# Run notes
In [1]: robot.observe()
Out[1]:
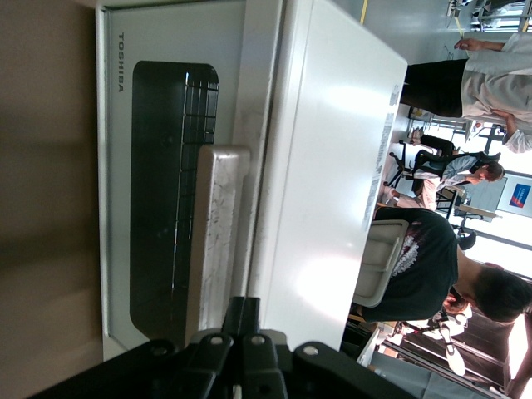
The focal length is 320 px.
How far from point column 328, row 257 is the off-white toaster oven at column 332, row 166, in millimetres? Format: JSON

{"answer_mm": 82}

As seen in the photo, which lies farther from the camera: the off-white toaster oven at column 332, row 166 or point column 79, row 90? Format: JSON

{"answer": "point column 79, row 90"}

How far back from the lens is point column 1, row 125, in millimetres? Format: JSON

{"answer_mm": 232}

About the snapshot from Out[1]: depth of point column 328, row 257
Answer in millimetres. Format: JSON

{"answer_mm": 264}

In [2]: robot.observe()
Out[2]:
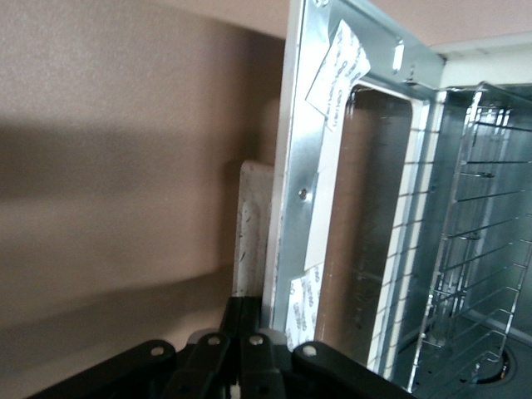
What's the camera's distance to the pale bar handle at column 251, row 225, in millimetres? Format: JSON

{"answer_mm": 159}

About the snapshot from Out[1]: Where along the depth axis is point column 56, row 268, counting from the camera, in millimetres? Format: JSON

{"answer_mm": 292}

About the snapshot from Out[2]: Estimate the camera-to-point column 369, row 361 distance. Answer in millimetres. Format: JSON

{"answer_mm": 259}

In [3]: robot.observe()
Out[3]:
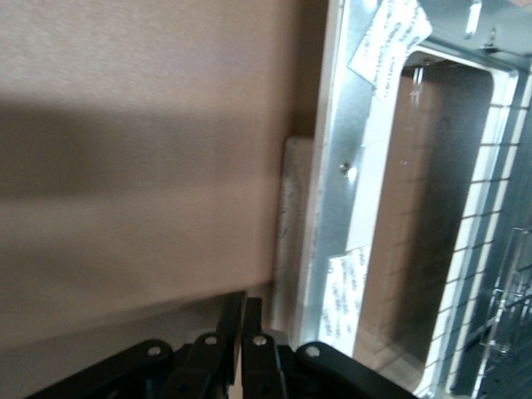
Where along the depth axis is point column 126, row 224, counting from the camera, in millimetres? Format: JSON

{"answer_mm": 122}

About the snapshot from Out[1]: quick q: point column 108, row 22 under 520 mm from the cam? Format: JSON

{"answer": true}

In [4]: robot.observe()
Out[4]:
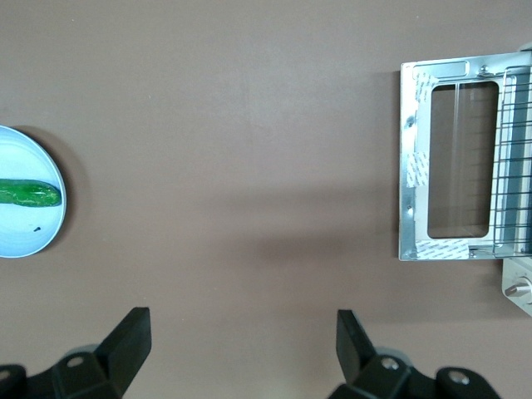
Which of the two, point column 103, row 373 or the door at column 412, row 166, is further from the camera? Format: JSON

{"answer": "door at column 412, row 166"}

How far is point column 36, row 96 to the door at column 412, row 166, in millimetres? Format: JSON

{"answer_mm": 604}

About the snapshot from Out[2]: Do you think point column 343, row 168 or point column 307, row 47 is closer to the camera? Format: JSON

{"answer": "point column 307, row 47"}

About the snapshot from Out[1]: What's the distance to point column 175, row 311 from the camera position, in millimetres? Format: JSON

{"answer_mm": 327}

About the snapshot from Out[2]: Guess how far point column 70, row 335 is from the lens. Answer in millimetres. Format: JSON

{"answer_mm": 147}

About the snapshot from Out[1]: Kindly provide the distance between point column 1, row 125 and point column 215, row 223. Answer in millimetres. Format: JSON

{"answer_mm": 192}

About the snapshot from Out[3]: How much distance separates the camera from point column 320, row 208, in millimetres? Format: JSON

{"answer_mm": 131}

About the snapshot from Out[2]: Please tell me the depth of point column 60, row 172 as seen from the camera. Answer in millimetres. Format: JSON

{"answer_mm": 131}

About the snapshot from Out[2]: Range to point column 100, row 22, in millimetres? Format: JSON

{"answer_mm": 128}

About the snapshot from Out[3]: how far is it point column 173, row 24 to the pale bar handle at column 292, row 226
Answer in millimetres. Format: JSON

{"answer_mm": 100}

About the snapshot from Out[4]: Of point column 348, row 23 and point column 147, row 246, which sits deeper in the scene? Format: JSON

{"answer": "point column 147, row 246"}

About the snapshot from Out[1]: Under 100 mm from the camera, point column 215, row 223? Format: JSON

{"answer": false}

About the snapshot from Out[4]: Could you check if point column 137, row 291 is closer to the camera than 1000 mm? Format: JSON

{"answer": true}

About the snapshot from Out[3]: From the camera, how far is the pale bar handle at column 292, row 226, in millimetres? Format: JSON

{"answer_mm": 161}

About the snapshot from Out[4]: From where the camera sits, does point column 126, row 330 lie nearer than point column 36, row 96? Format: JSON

{"answer": true}

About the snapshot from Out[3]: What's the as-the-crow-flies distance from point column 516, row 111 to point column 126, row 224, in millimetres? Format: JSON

{"answer_mm": 234}

